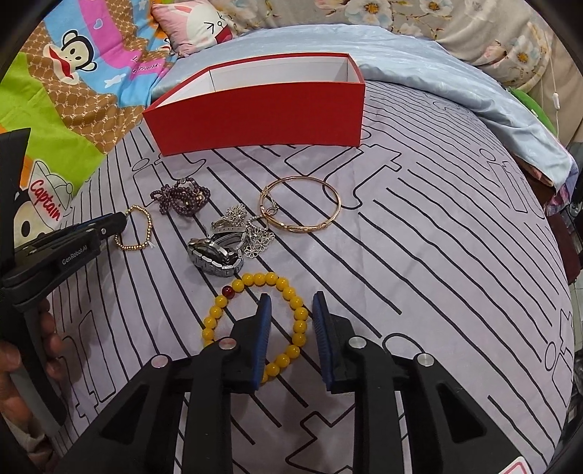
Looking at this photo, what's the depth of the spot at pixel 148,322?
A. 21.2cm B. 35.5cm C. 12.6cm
C.
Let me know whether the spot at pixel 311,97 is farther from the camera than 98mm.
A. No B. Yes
B.
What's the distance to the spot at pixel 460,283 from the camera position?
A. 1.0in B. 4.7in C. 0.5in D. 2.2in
B.
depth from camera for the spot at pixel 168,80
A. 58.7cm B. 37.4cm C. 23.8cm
B.
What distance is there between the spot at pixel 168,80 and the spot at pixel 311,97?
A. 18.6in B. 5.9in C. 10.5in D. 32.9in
A.
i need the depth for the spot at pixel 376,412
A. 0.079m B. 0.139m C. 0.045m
C.
